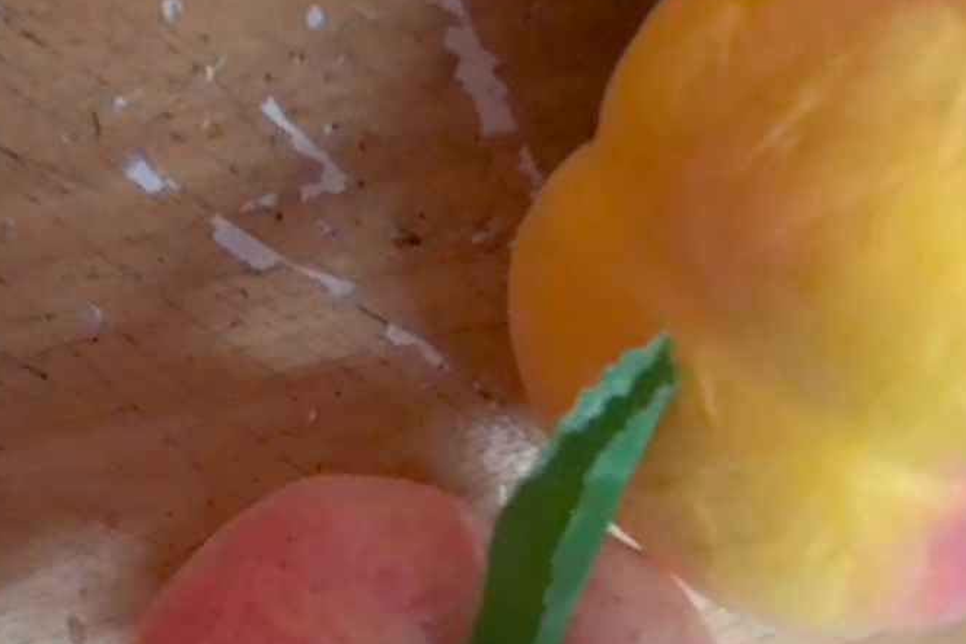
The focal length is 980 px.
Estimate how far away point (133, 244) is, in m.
0.141
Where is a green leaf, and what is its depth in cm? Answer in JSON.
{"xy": [564, 506], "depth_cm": 10.3}
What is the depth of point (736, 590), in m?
0.118
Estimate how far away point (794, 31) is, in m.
0.096
